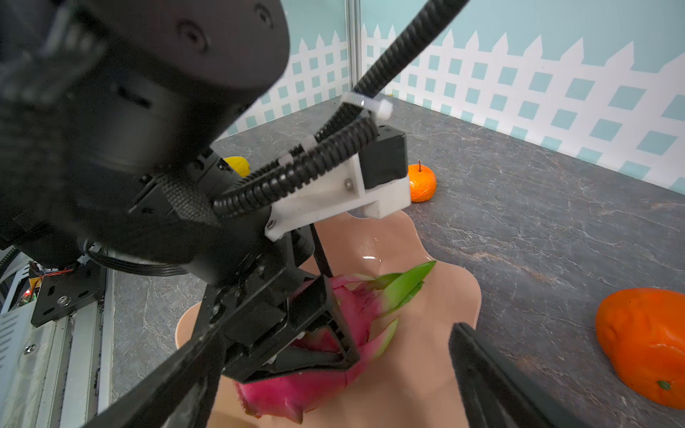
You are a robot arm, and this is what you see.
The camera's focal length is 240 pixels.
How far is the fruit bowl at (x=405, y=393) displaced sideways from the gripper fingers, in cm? 5.8 cm to the right.
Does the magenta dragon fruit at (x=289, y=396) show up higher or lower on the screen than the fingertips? Lower.
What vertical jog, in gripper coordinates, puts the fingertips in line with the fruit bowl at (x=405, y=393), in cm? 12.9 cm down.
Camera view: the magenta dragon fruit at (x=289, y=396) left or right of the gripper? Left.
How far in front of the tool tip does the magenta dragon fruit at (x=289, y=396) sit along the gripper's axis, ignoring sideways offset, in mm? ~27 mm.
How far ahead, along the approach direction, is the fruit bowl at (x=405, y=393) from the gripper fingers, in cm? ~4.7 cm.
